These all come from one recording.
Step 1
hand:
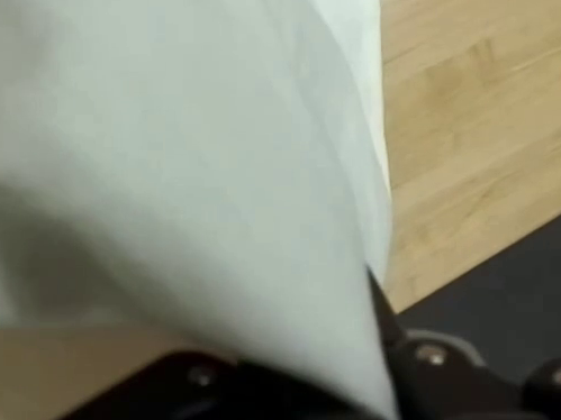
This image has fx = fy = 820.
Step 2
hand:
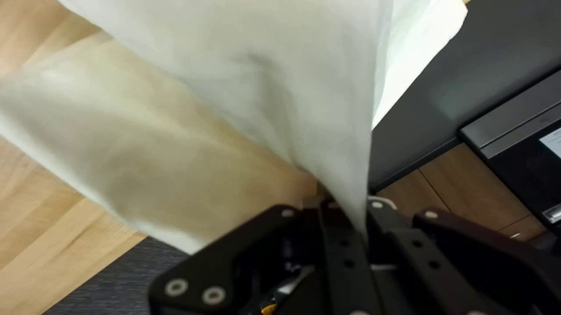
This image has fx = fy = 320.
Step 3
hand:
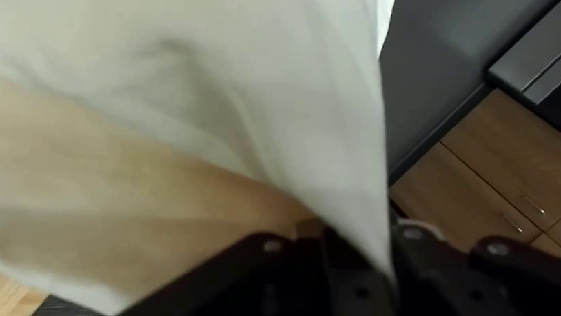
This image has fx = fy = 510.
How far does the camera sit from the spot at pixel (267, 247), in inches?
4.6 in

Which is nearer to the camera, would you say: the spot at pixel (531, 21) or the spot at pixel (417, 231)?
the spot at pixel (417, 231)

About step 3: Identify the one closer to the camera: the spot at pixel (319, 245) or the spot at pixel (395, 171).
the spot at pixel (319, 245)

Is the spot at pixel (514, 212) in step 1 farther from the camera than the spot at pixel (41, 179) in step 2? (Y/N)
Y

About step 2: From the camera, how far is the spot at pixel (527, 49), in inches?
67.9 in

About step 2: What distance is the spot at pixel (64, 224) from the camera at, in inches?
12.9 in

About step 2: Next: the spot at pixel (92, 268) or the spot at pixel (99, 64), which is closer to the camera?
the spot at pixel (99, 64)

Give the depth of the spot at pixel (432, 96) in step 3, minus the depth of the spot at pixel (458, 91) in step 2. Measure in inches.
12.2 in

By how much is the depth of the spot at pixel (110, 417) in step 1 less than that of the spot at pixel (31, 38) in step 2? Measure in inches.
3.6 in

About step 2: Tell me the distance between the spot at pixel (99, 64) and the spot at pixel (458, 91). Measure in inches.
77.4 in

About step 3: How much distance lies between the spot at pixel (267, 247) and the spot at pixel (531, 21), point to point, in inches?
92.6 in

